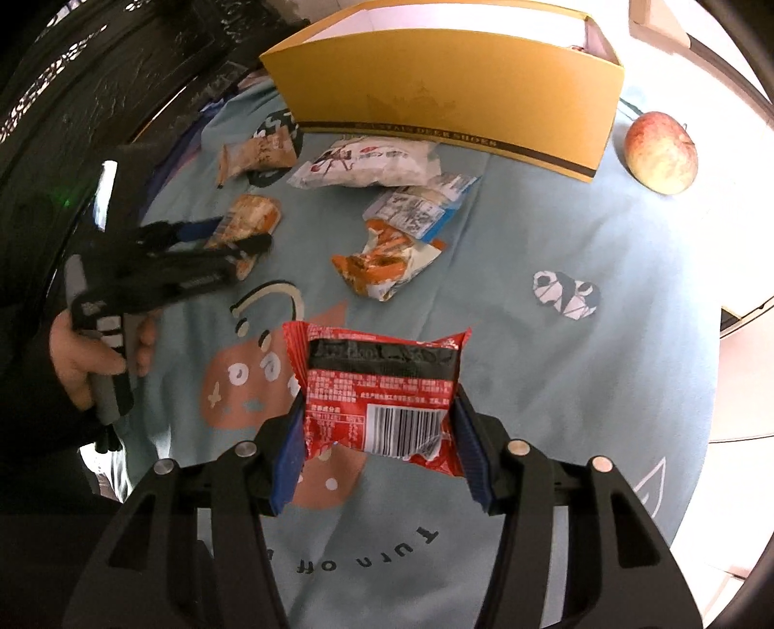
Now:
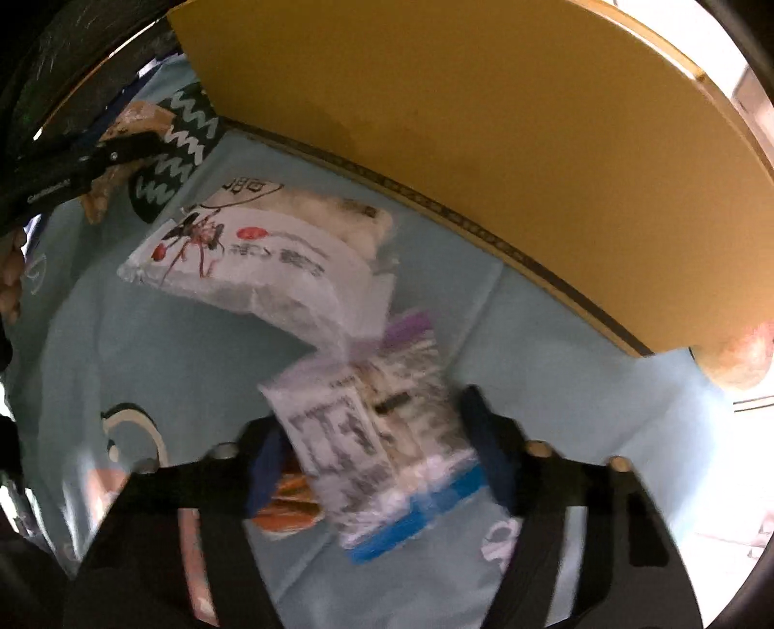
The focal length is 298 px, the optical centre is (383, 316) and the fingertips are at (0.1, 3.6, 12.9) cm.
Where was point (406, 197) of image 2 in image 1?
[429, 135]
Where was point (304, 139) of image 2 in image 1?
[366, 120]
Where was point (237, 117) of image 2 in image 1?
[319, 119]
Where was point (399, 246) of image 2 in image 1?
[433, 155]
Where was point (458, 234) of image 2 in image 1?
[459, 146]
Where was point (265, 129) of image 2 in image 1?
[339, 122]
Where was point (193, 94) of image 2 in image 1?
[278, 116]
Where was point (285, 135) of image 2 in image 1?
[353, 122]
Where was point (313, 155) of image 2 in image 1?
[371, 129]
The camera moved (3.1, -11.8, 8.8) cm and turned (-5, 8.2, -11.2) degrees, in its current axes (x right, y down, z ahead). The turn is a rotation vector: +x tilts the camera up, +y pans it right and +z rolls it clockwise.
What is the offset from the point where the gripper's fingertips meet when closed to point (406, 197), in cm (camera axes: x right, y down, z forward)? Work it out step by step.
Same point in image 1: (429, 135)
Lens distortion: too large to triangulate
Depth by eye ≈ 13.5 cm
Right of the camera ≈ 1.1 cm
Down from the camera ≈ -5.7 cm
Offset = (right, down, depth) - fingertips = (1.1, -5.7, 13.5) - (0.1, 3.6, 12.9) = (1.0, -9.3, 0.6) cm
Would the fingertips close on that exact spot? no
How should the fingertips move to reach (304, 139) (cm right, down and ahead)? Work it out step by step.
Same point in image 1: (366, 120)
Lens distortion: too large to triangulate
Depth by eye ≈ 13.4 cm
Right of the camera ≈ -4.2 cm
Down from the camera ≈ -9.4 cm
Offset = (right, down, depth) - fingertips = (-4.2, -9.4, 13.4) - (0.1, 3.6, 12.9) = (-4.3, -13.0, 0.5) cm
Would the fingertips close on that exact spot? no
